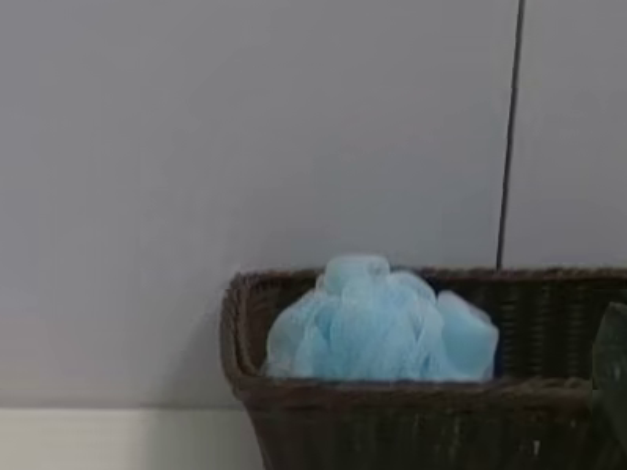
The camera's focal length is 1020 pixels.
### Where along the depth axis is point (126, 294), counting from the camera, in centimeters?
72

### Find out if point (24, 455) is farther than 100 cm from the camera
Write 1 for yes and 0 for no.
0

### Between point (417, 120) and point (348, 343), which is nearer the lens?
point (348, 343)

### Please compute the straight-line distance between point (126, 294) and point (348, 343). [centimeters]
21

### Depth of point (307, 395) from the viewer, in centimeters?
52

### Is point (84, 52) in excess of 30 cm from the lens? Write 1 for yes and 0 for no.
1

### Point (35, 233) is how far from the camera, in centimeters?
70

